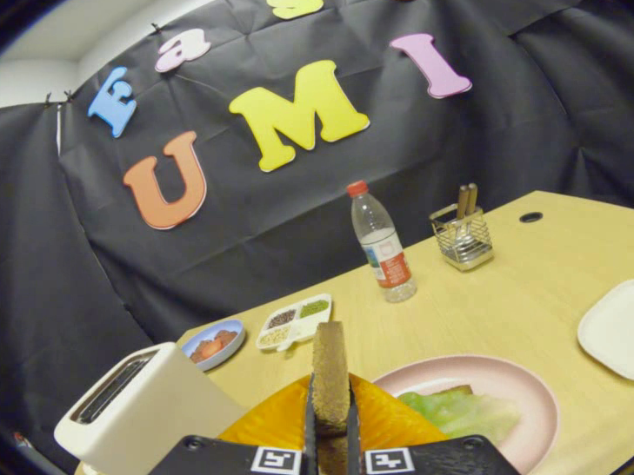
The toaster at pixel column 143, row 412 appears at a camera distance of 14.8 cm.
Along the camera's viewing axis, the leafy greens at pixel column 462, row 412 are 15.9 cm out.
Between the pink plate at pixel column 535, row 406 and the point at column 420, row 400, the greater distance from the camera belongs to the point at column 420, row 400.
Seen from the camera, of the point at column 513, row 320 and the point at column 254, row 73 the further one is the point at column 254, row 73.
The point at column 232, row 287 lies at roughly 86.7 cm from the camera.
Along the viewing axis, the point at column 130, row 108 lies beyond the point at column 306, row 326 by 29.7 cm.
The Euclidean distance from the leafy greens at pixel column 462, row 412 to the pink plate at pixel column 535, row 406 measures 6.4 cm.
